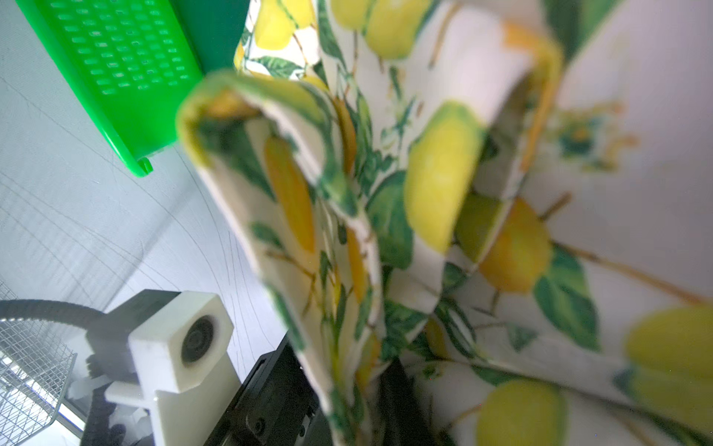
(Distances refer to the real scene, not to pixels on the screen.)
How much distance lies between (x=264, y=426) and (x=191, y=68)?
0.302 meters

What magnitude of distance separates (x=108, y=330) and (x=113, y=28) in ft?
0.789

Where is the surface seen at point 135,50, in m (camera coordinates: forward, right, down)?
(0.220, -0.203, -0.137)

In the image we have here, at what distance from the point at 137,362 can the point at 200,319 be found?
0.97 inches

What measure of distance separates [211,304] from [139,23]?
0.256 meters

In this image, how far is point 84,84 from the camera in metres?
0.197

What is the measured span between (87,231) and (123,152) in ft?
1.091

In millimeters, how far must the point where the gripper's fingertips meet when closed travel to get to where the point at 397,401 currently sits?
29

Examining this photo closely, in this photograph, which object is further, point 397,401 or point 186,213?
point 186,213

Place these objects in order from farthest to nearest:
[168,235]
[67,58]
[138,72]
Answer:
[168,235] → [138,72] → [67,58]

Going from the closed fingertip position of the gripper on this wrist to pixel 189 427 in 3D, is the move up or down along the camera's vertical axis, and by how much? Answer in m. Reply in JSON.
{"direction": "down", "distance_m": 0.045}

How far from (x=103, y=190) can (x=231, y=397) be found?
18.87 inches

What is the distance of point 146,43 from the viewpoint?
225mm

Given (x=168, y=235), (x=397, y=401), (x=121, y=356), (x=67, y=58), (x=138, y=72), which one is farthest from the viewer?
(x=168, y=235)

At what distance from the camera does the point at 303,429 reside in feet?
0.553

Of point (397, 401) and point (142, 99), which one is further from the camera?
point (142, 99)

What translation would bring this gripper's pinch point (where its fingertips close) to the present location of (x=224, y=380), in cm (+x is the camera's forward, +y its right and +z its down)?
(4.4, -7.7, 3.4)

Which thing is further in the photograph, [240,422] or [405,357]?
[240,422]

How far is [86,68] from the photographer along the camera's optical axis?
19.8 centimetres

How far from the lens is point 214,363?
0.120 metres

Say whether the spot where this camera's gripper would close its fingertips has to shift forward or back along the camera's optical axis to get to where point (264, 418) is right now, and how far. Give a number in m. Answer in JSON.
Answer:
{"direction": "forward", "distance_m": 0.050}

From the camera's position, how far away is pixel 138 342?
0.100 meters

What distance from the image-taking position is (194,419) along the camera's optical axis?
0.123m

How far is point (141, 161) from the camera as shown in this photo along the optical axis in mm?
249

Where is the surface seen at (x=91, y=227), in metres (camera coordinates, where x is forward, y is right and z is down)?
(0.424, -0.466, 0.017)

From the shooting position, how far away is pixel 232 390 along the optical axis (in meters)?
0.145

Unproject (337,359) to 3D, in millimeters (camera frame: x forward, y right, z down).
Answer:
(69, -8, 37)
